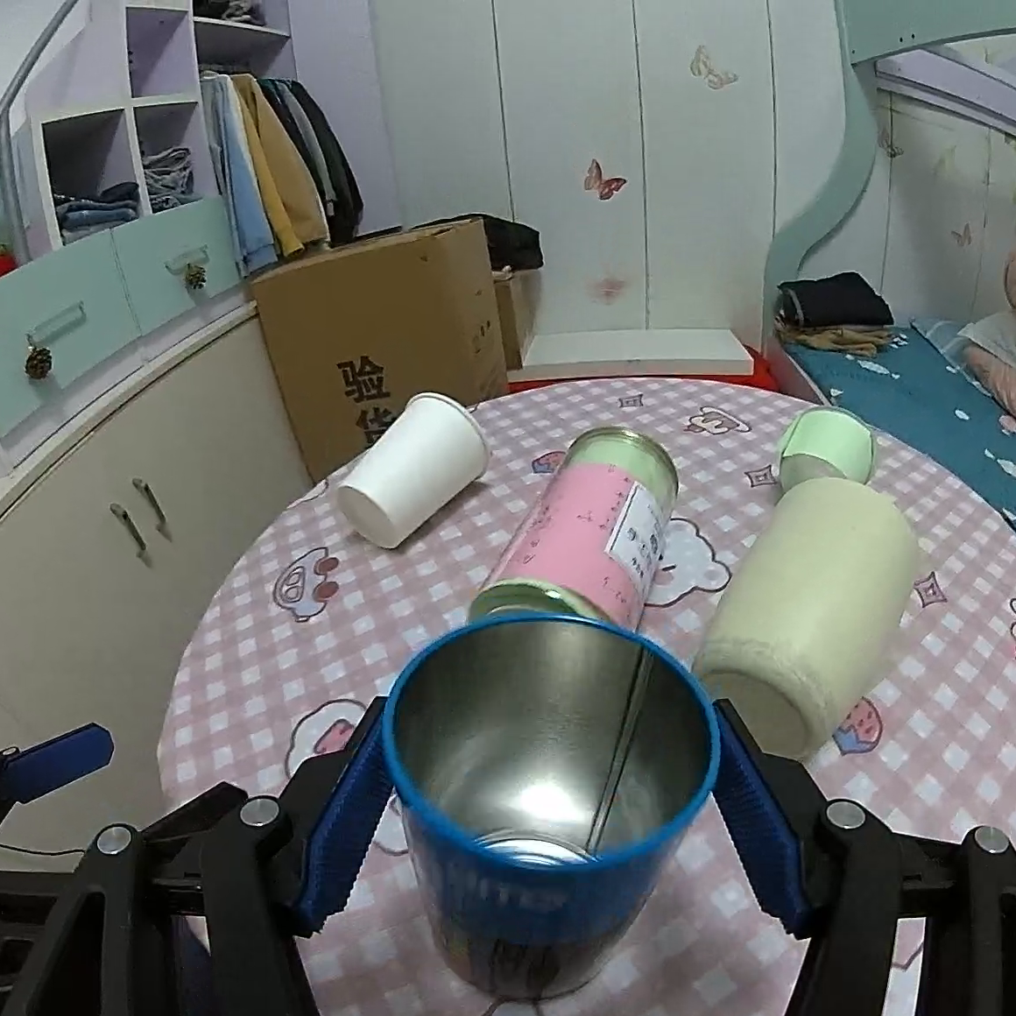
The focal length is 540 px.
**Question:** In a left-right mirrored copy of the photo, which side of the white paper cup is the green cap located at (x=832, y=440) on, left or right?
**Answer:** left

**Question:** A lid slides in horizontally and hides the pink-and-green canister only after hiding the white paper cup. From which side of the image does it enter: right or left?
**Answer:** left

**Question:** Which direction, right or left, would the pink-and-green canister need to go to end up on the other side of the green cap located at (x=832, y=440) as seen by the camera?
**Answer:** right

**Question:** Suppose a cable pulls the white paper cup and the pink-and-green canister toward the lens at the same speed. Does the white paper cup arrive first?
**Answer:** no

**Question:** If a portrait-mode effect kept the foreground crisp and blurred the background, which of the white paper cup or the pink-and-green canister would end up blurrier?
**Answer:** the white paper cup

